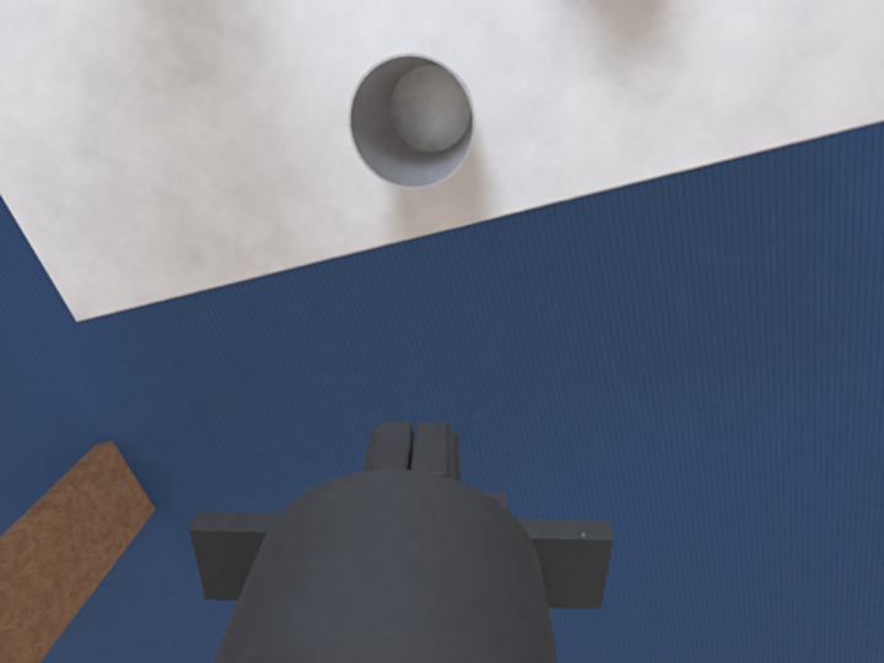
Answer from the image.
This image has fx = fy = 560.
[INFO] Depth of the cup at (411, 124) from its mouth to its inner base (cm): 11.5 cm
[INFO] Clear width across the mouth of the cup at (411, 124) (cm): 7.6 cm
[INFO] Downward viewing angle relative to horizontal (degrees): 64°
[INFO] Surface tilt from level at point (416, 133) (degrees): 0°
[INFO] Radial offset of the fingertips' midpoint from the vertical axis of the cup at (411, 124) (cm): 7.9 cm
